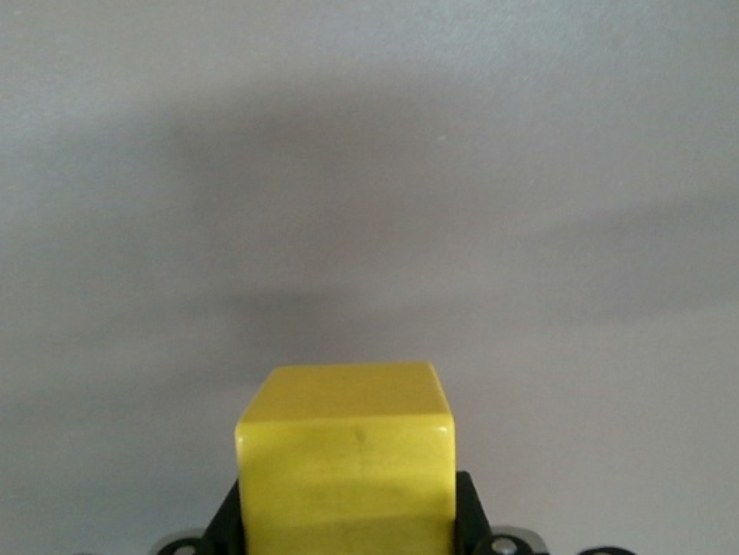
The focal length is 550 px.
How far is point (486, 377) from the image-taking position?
29.1 cm

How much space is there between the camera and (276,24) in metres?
0.235

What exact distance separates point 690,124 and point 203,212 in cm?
22.9

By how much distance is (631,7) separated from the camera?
22.4 centimetres

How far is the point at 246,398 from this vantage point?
305 mm

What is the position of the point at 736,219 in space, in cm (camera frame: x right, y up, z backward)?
(17.6, 2.8, -25.3)

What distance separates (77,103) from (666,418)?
0.340m

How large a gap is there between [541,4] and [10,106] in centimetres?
23.8

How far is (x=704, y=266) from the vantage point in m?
0.262

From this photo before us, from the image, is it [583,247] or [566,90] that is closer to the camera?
[566,90]

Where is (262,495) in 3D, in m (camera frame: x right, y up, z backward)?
(-0.026, -0.052, -0.128)

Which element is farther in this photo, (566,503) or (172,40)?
(566,503)

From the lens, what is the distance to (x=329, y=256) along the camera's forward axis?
272 mm

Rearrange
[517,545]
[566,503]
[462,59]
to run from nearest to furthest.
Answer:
1. [517,545]
2. [462,59]
3. [566,503]

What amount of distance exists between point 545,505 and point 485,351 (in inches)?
4.52

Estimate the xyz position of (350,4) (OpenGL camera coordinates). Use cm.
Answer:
(-0.8, 11.4, -23.1)

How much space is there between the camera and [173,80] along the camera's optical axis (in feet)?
0.808

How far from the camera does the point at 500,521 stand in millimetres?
328

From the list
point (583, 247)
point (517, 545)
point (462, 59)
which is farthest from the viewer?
point (583, 247)

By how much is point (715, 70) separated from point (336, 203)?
177 mm

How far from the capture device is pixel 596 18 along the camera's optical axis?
227 millimetres

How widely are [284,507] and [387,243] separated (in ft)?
0.524

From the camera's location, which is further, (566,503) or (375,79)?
(566,503)
